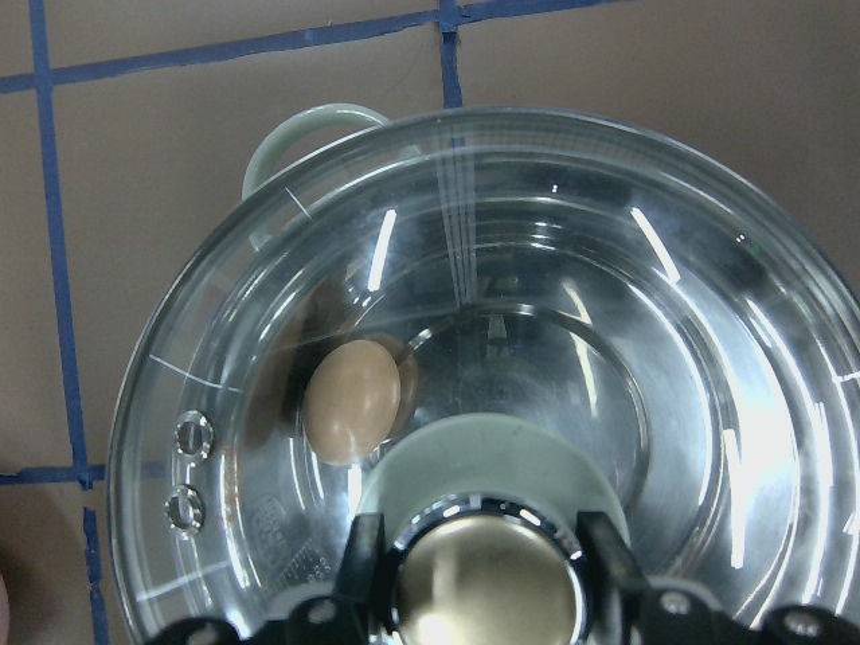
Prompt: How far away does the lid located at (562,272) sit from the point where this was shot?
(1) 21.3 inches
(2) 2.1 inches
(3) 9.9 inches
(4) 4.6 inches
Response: (3)

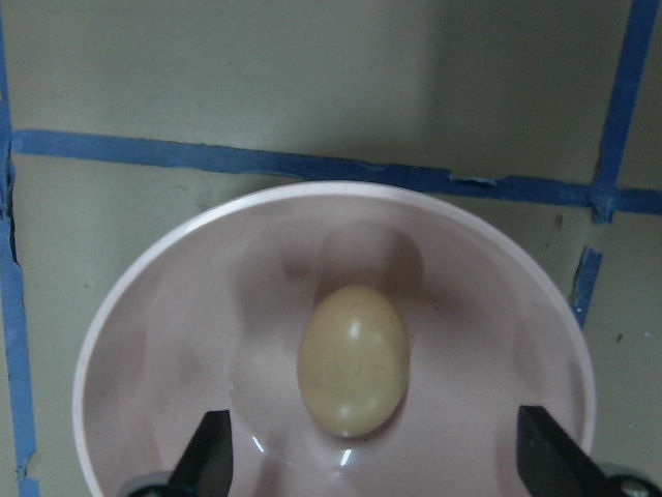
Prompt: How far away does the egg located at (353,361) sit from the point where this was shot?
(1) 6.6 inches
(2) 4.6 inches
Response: (1)

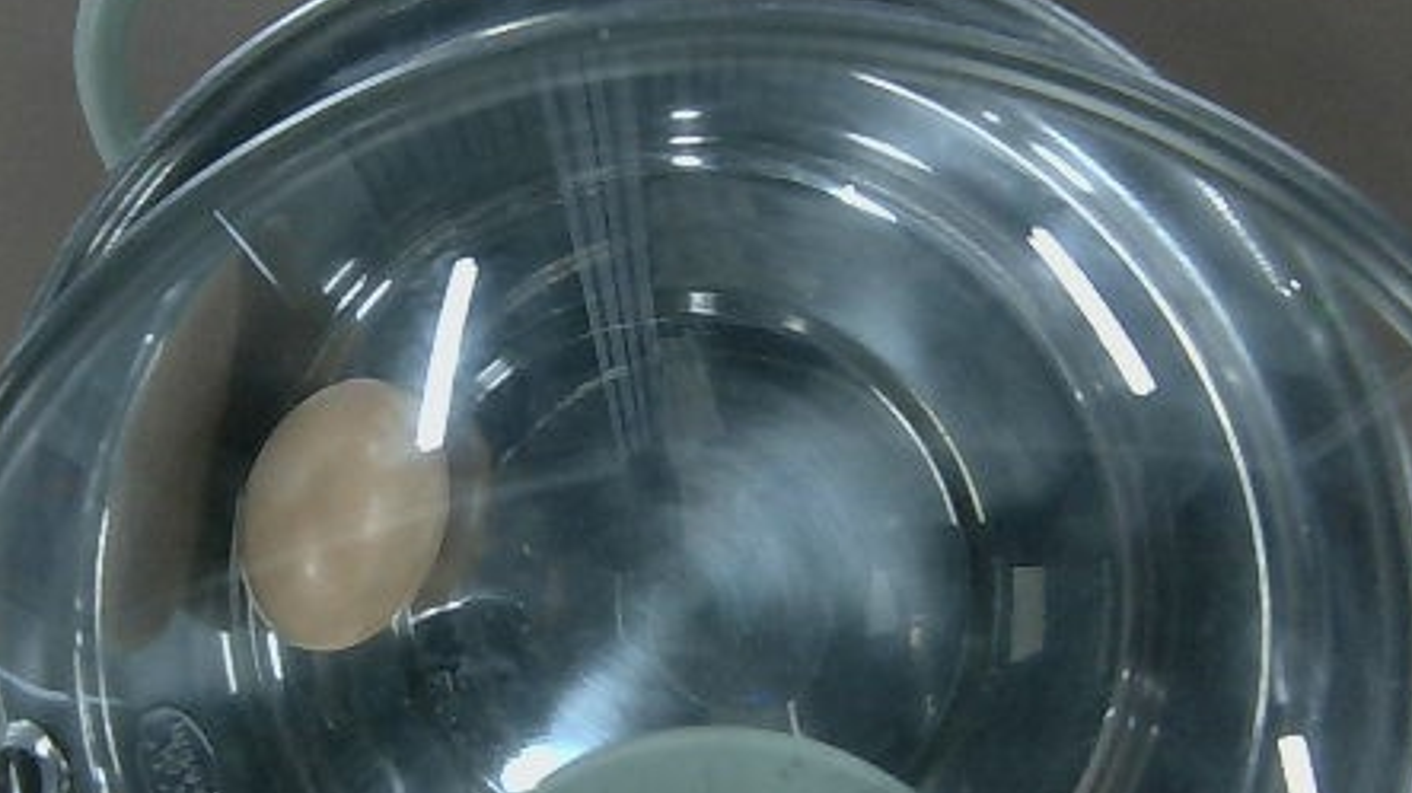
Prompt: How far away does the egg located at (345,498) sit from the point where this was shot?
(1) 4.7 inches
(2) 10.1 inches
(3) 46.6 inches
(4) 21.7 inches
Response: (2)

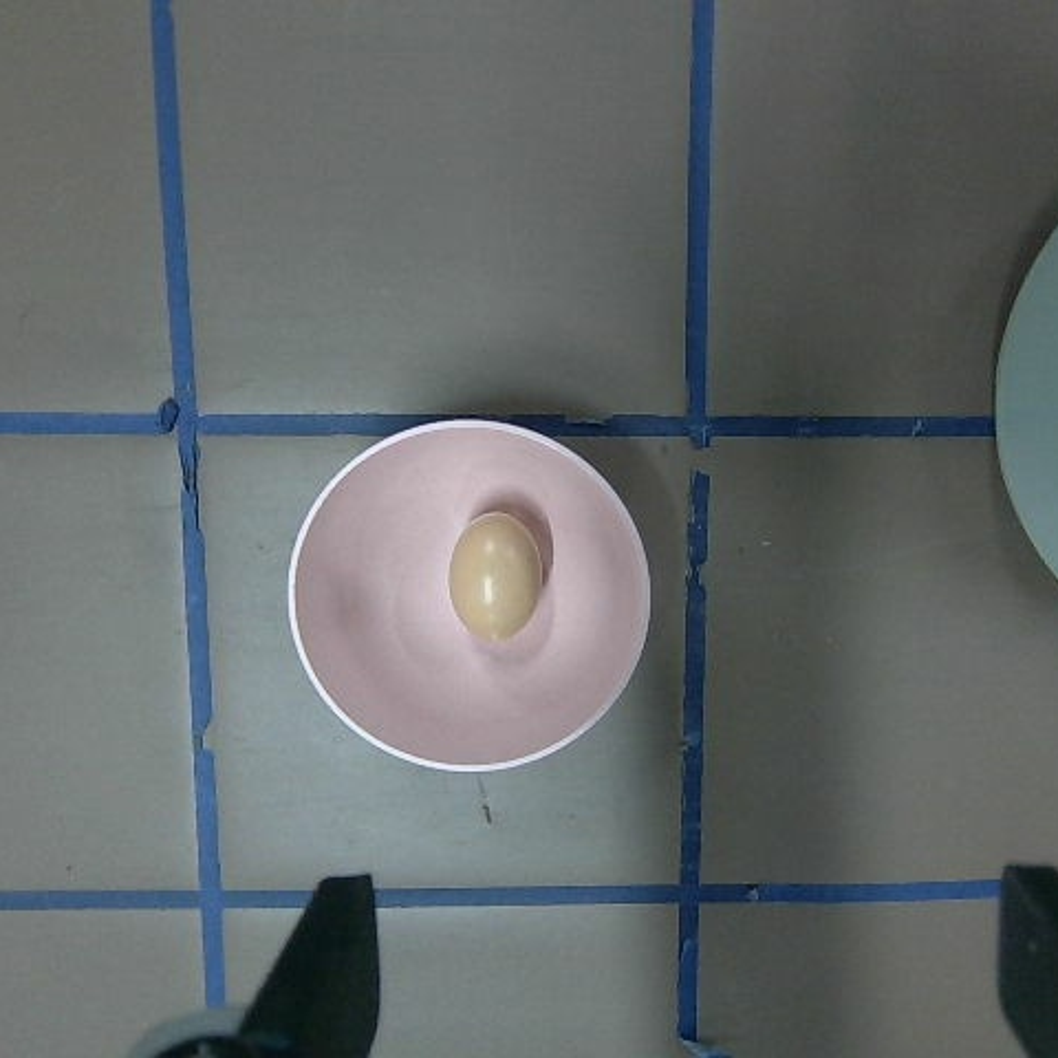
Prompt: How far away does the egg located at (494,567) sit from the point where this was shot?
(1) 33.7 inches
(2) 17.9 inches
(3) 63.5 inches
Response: (2)

